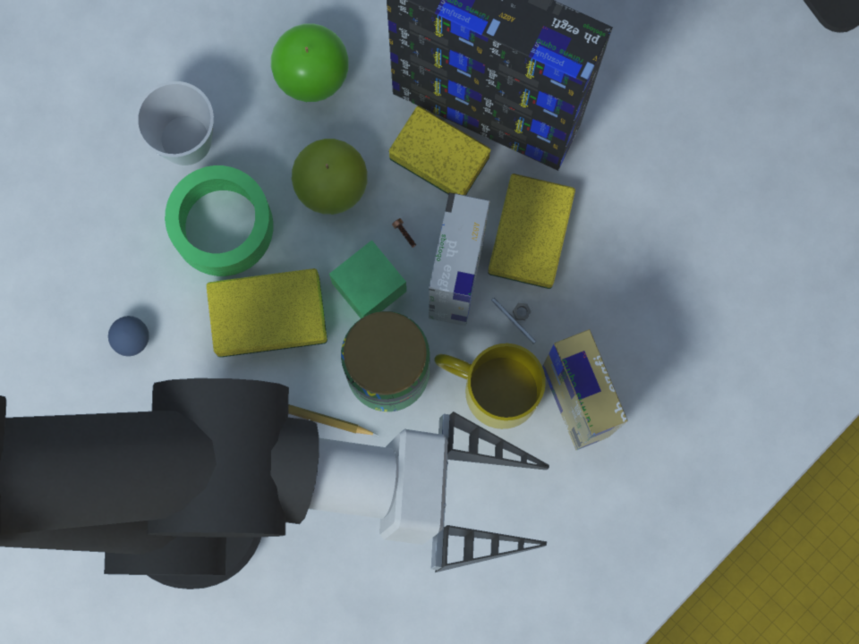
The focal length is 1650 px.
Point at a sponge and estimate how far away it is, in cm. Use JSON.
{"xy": [266, 313], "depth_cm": 164.0}
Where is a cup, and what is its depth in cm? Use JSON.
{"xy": [175, 122], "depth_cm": 169.8}
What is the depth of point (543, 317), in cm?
167.0
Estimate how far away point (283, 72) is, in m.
1.648
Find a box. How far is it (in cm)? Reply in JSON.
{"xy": [499, 68], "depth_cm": 147.0}
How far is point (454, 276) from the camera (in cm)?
150.1
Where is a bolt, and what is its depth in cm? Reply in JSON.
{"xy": [403, 231], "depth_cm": 167.7}
